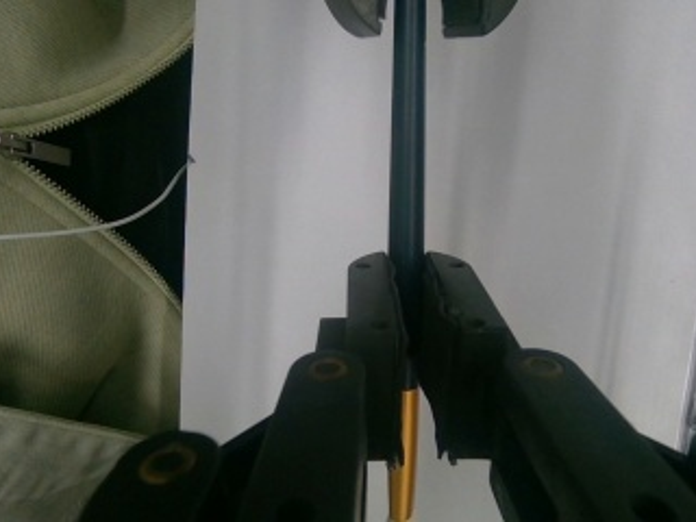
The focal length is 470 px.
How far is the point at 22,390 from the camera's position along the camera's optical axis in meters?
0.225

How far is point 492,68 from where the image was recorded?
20.1 cm

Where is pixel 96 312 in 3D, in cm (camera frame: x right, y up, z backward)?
(-12.6, -2.6, -24.1)

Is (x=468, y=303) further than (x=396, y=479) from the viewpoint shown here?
No

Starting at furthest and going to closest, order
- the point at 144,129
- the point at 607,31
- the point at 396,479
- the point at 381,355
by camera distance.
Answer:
the point at 144,129 > the point at 607,31 > the point at 396,479 > the point at 381,355

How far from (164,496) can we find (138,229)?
218 mm

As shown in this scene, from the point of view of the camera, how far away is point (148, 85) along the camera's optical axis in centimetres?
22.9

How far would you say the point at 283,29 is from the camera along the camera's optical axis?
0.200 metres

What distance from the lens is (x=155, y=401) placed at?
28.5 centimetres

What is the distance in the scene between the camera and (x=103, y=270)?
239mm

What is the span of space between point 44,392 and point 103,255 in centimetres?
7.2

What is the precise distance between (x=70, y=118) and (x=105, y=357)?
0.407ft

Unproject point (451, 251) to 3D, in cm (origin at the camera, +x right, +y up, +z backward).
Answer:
(4.7, 0.4, -21.2)

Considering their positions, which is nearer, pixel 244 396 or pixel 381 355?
pixel 381 355

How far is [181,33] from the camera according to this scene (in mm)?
235

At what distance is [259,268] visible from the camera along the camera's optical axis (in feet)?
0.701

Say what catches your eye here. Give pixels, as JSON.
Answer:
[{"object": "dark blue pencil", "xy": [405, 153]}]

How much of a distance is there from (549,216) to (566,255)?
2.0 cm
